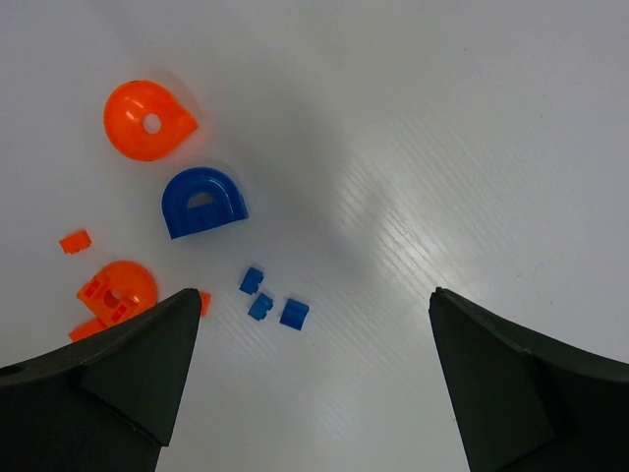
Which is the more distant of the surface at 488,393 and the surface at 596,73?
surface at 596,73
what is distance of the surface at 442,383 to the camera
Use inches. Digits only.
10.8
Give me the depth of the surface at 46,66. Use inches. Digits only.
9.6
